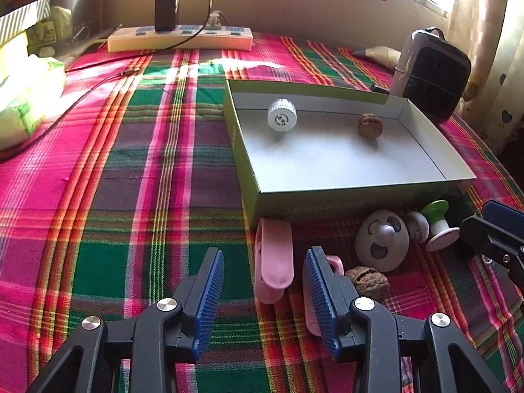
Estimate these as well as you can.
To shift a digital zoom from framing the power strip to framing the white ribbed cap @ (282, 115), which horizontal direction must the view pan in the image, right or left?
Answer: Right
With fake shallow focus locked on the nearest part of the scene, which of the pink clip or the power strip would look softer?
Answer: The power strip
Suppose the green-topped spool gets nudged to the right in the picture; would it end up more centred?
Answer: No
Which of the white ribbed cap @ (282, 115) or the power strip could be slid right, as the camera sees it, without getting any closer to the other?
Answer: The white ribbed cap
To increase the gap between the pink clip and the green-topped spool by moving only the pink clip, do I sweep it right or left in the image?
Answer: Left
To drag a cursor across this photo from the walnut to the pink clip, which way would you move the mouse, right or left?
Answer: Left
